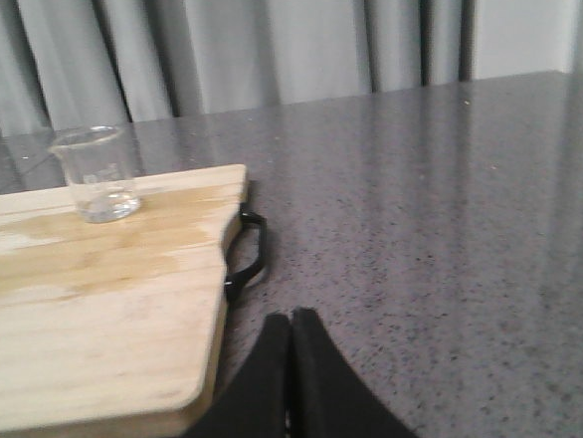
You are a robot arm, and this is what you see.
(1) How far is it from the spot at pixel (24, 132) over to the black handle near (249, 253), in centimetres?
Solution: Straight line: 59.7 cm.
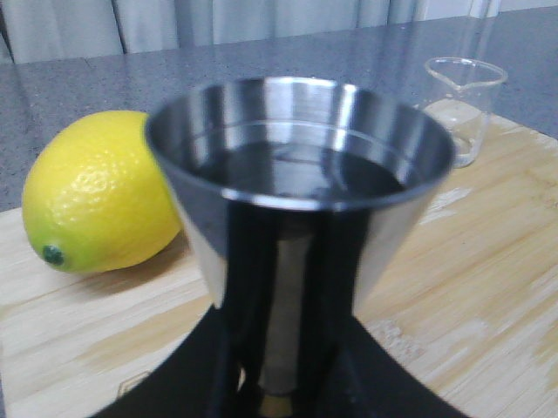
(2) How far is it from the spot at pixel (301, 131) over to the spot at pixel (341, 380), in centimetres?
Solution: Straight line: 5.1 cm.
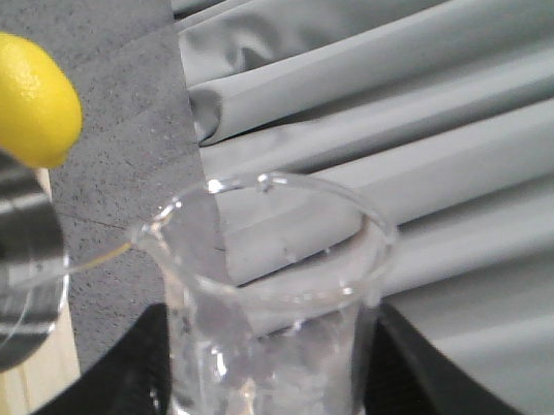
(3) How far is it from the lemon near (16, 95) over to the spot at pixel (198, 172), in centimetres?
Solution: Straight line: 39.7 cm.
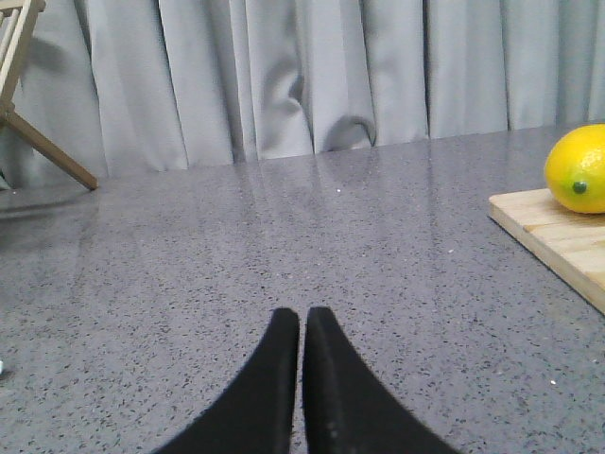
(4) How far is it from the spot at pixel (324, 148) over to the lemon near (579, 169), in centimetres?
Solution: Straight line: 44.1 cm.
